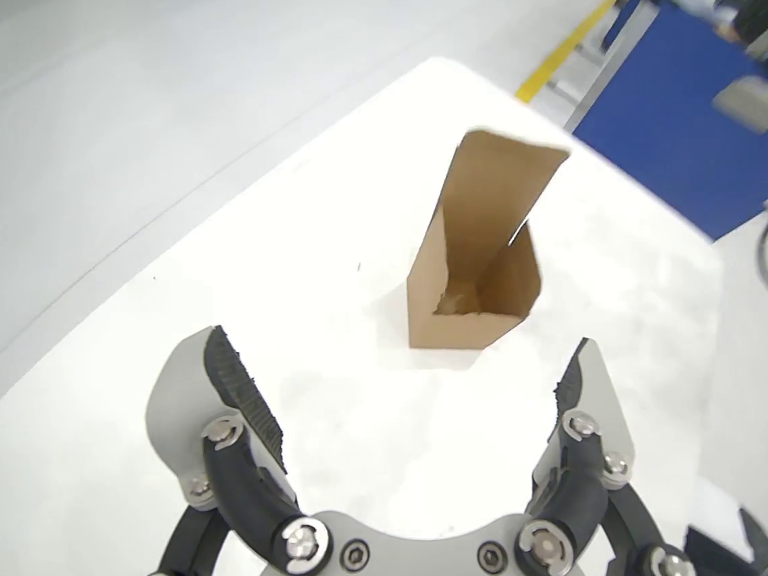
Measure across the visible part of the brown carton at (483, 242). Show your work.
True size ≈ 18.1 cm
Opposite edges: (458, 348), (509, 138)
Apparent size = √((509 − 458)² + (348 − 138)²) = 216 px
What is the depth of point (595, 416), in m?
0.089
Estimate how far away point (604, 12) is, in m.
2.617
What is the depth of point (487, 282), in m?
0.341
